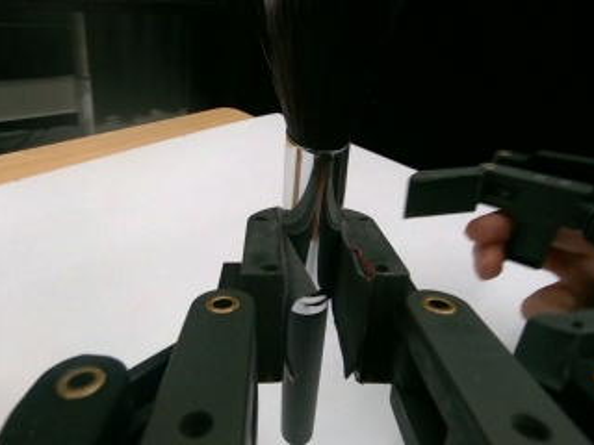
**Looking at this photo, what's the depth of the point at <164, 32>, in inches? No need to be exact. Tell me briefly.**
In this image, the depth of the point at <164, 32> is roughly 86 inches.

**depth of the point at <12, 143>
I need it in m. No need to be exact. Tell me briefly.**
The point at <12, 143> has a depth from the camera of 1.73 metres.

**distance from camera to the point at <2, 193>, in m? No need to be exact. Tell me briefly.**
The z-distance from the camera to the point at <2, 193> is 0.33 metres.

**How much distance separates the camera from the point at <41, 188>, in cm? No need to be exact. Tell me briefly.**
Measured from the camera, the point at <41, 188> is 35 centimetres away.

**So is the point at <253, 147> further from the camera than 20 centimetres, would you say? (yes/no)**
Yes.

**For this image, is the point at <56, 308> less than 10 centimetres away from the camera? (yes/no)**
No.

